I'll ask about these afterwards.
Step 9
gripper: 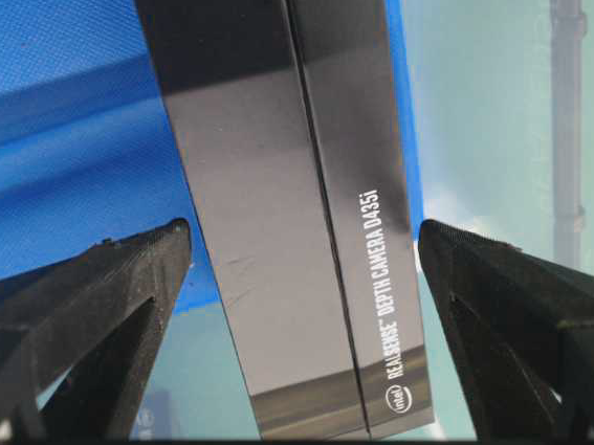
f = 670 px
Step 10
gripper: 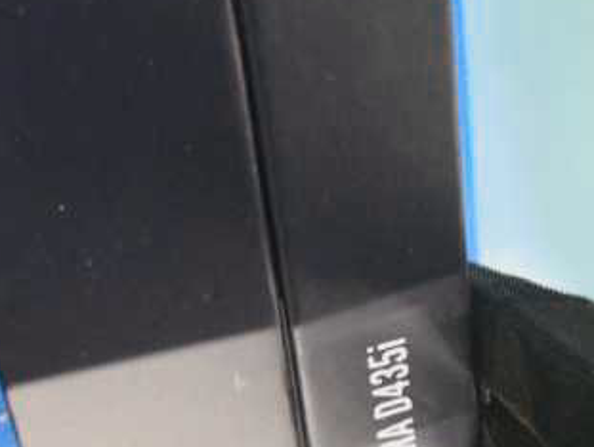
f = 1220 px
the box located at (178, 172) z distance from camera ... 5 in
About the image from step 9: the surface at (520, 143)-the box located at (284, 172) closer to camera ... the box located at (284, 172)
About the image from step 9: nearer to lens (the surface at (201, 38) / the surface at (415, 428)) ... the surface at (201, 38)
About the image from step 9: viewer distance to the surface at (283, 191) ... 6 in
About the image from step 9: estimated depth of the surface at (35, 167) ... 9 in
